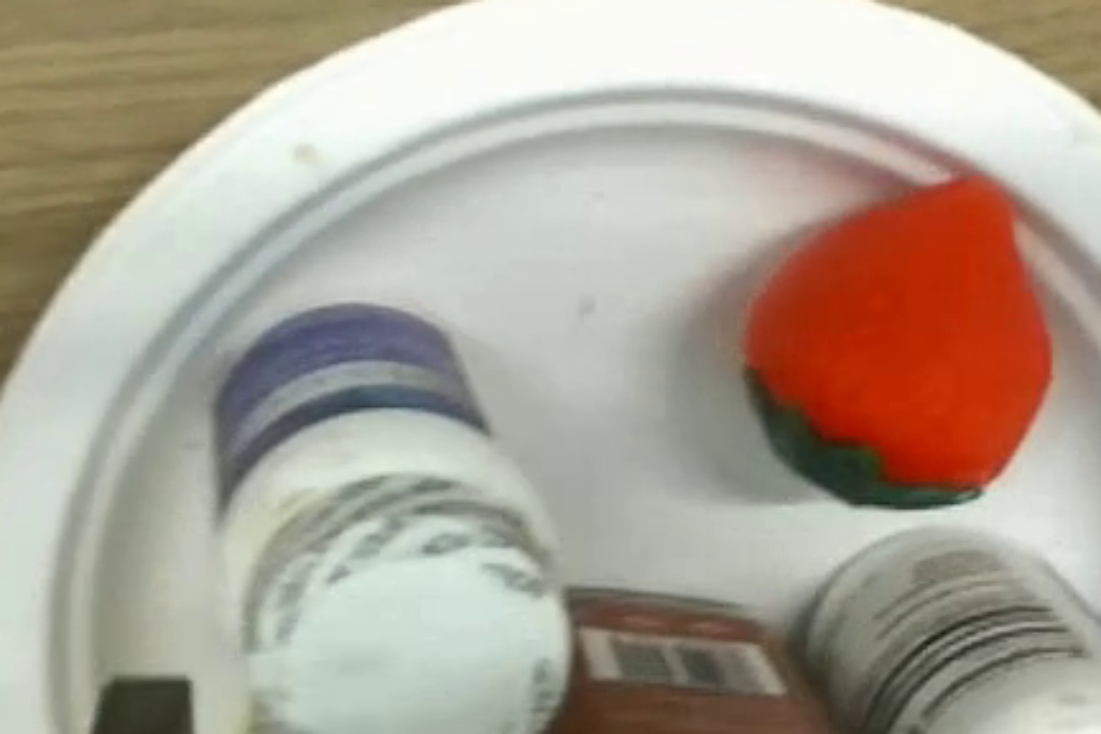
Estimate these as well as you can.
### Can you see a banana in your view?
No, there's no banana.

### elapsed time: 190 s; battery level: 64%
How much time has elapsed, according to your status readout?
The elapsed time is 190 seconds.

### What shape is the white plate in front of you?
Round

### What does the red strawberry @ 908,337 measure across? No need to be exact. Tell me briefly.
Measured across, the red strawberry @ 908,337 comes to 41 mm.

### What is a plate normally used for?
A plate is normally used for holding and serving food.

### Camera distance of the red strawberry @ 908,337? No need to be exact. Answer in a sentence.
Seen from the camera, the red strawberry @ 908,337 lies at a depth of 256 mm.

